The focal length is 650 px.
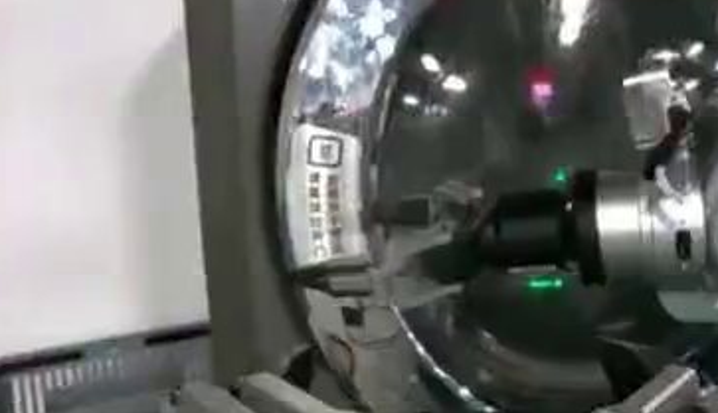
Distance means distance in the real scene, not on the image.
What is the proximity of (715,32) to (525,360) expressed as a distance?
0.323m

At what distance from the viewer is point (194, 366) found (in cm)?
115.8

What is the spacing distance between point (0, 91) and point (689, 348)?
48.70 inches

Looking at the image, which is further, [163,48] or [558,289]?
[163,48]

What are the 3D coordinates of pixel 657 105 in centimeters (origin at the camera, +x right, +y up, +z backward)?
(15.1, 5.1, -31.4)

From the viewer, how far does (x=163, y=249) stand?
1.305m

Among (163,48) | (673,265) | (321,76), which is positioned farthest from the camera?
(163,48)

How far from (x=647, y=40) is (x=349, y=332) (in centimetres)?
34.3

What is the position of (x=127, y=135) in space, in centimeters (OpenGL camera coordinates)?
(-43.0, 13.4, -127.5)

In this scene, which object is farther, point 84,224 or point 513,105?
point 84,224

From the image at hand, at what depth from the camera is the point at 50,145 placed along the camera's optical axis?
1.282 metres

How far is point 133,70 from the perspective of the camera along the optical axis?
1.257 meters

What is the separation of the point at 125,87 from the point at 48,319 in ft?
1.559

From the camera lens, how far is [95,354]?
117.6 cm

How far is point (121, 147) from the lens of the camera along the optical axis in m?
1.279

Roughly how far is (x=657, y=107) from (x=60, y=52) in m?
1.192

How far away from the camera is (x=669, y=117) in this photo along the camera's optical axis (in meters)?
0.313

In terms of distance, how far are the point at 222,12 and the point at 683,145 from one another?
0.349m

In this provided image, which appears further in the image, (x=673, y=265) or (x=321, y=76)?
(x=321, y=76)

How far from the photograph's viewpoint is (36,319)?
4.381ft

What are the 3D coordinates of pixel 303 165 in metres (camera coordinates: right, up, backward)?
(-0.042, 0.033, -0.522)

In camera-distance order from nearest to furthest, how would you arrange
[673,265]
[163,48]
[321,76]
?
[673,265], [321,76], [163,48]

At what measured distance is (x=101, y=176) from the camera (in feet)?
4.225
